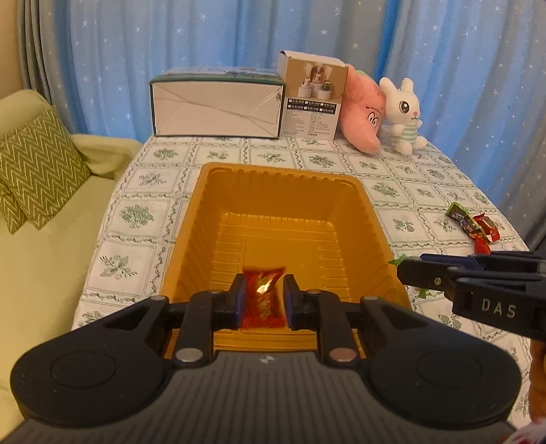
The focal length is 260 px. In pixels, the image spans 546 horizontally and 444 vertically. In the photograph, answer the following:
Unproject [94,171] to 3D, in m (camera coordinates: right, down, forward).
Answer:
(-0.769, -0.212, 0.925)

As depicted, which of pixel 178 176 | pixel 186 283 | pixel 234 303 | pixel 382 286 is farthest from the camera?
pixel 178 176

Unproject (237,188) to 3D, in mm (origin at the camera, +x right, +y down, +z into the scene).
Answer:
(-47, -45, 345)

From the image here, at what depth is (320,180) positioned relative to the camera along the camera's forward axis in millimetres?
345

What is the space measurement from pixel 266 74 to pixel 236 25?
357mm

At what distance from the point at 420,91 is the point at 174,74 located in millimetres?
729

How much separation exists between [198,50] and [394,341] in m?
0.92

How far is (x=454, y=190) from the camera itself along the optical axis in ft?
1.64

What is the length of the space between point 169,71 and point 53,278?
2.226 ft

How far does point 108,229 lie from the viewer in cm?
30.5

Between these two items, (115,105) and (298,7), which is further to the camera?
(115,105)

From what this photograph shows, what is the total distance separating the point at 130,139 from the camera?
87.2cm

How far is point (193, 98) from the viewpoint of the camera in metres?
0.47

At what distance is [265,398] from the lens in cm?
4.7

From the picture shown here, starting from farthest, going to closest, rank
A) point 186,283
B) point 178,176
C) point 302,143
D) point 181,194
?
point 302,143
point 178,176
point 181,194
point 186,283

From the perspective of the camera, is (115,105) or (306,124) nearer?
(306,124)

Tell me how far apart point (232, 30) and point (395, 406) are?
92.6 cm

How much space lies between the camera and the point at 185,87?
45.0cm

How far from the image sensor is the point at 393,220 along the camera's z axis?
0.40 metres

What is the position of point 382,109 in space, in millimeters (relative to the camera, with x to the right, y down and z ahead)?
(267, -271, 552)

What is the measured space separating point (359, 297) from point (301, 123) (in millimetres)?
416

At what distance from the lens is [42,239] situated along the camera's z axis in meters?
0.65

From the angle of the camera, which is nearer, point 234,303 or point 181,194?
point 234,303
